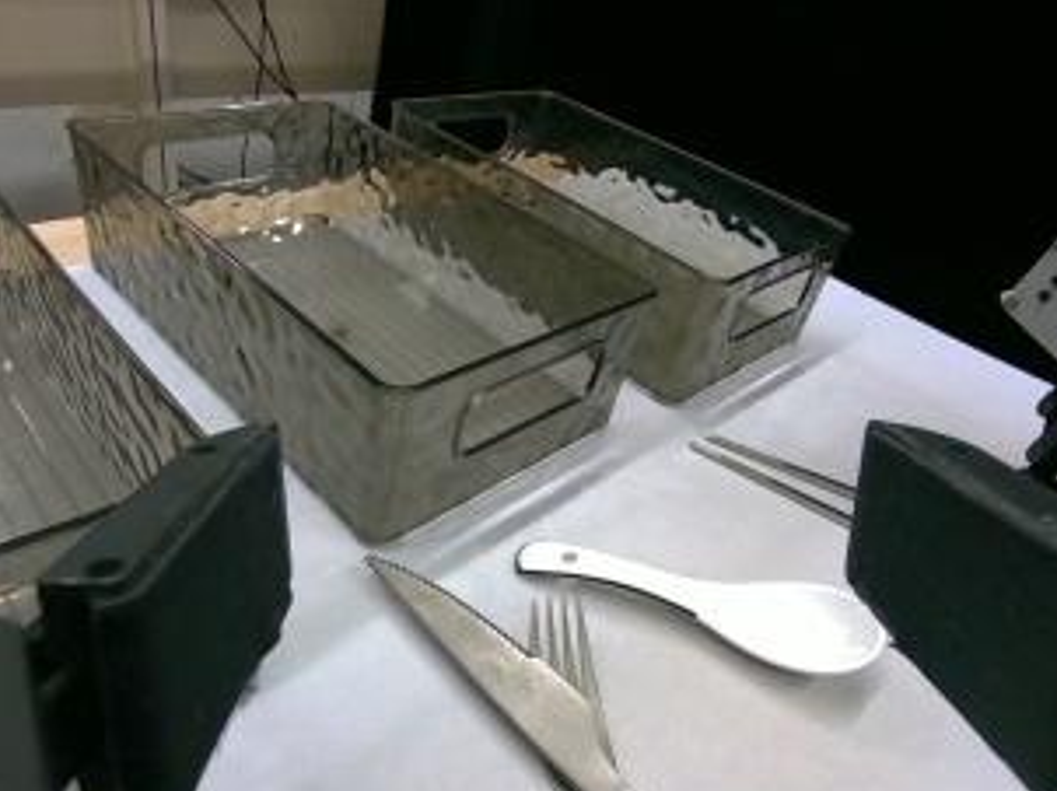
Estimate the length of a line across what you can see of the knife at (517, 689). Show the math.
Actual size: about 1.9 cm
Edges: (500, 705), (544, 665)
Size in pixels = sqrt((544 - 500)^2 + (705 - 665)^2) = 59 px
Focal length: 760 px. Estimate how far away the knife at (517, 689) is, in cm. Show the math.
Distance from the camera = focal length * actual size / size in pixels = 760 * 1.9 / 59 = 24.5 cm
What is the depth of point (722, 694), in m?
0.266
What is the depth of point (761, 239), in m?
0.494
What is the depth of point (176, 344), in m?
0.356
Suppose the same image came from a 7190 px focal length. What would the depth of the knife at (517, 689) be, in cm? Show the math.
Distance from the camera = focal length * actual size / size in pixels = 7190 * 1.9 / 59 = 231.5 cm
